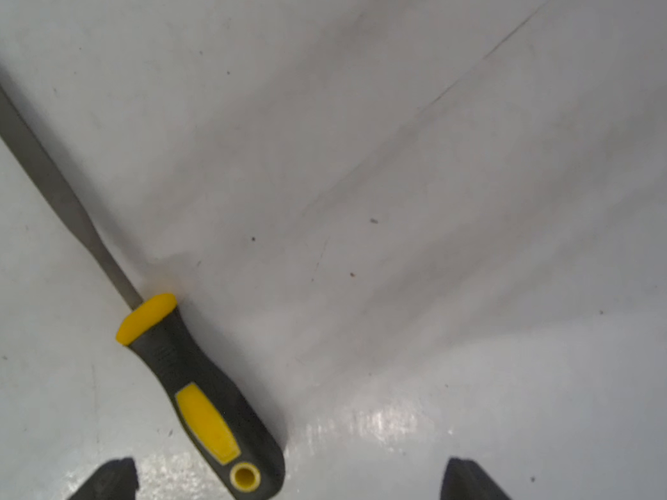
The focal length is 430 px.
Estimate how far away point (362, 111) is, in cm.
11.0
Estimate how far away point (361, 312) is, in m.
0.120
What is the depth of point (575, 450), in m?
0.126
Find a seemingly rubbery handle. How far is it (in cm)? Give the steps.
Location: (231, 437)
Opposite edges: (138, 308), (275, 494)
Span in the image = sqrt((275 - 138)^2 + (494 - 308)^2) = 231 px
True span: about 5.9 cm
Distance = focal length * true span / span in the image = 430 * 5.9 / 231 = 11.0 cm
